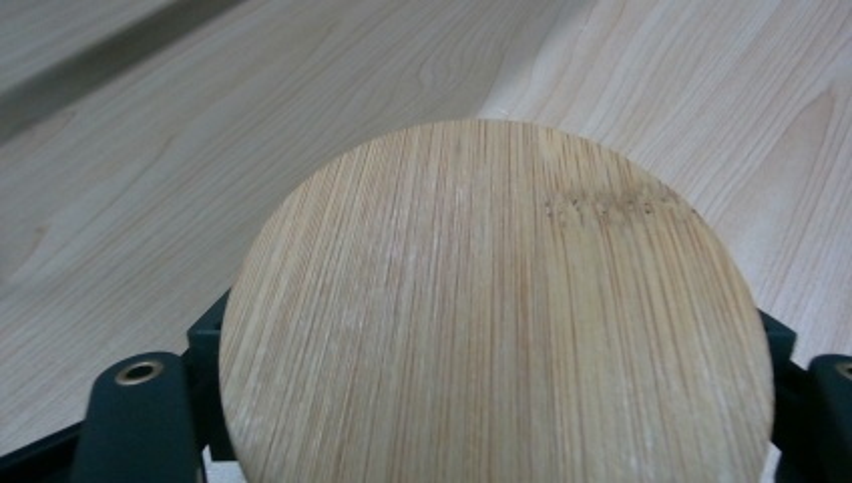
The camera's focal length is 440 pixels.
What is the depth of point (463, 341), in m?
0.065
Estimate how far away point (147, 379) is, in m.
0.069
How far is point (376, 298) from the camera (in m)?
0.069
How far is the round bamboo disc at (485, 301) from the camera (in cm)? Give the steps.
Physical span ≈ 8.3 cm
Edge pixels: (228, 301), (752, 301)
Span in pixels = 752 - 228 = 524 px
Distance from the camera = focal length × physical span / span in pixels = 440 × 8.3 / 524 = 7.0 cm
